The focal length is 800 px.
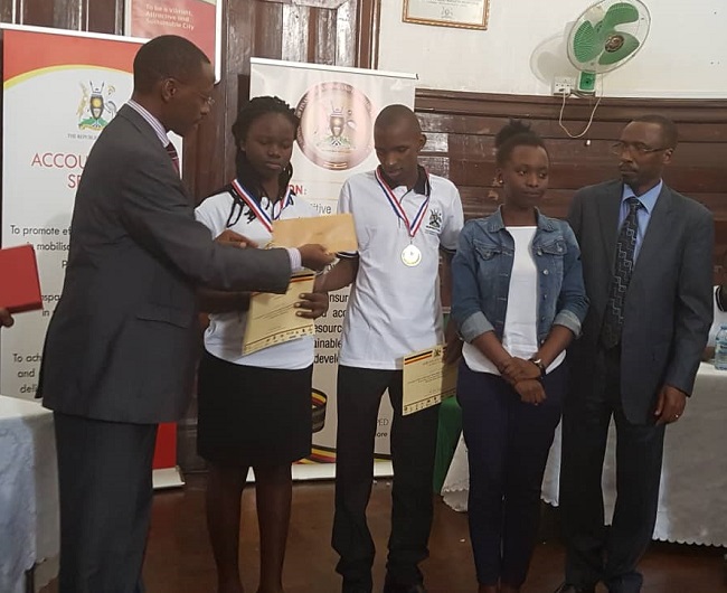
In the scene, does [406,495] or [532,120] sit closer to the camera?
[406,495]

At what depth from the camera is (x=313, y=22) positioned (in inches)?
154

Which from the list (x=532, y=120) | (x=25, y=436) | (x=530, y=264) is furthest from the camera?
(x=532, y=120)

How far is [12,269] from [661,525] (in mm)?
2469

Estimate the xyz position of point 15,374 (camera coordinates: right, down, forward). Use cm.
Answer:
(-145, 32, 333)

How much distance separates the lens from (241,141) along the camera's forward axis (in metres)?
2.17

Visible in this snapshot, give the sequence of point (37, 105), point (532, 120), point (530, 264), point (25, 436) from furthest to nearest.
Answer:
point (532, 120)
point (37, 105)
point (530, 264)
point (25, 436)

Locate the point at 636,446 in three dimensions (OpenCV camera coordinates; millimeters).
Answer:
(805, 443, 2361)

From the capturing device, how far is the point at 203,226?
5.61 ft

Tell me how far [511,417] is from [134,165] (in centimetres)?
123

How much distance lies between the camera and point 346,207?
2348mm

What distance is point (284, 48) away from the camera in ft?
12.8

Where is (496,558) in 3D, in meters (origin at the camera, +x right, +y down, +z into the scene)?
(0.38, 0.75, 2.29)

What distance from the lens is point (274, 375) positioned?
2.13 m

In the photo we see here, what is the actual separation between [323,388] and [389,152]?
1826mm

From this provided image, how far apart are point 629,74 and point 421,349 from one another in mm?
2875

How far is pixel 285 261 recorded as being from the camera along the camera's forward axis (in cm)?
183

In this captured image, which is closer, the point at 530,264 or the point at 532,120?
the point at 530,264

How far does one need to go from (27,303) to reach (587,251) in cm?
155

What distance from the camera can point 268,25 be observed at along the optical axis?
385 cm

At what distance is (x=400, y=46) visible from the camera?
418 centimetres

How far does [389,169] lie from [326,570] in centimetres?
142

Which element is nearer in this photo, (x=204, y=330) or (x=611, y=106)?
(x=204, y=330)
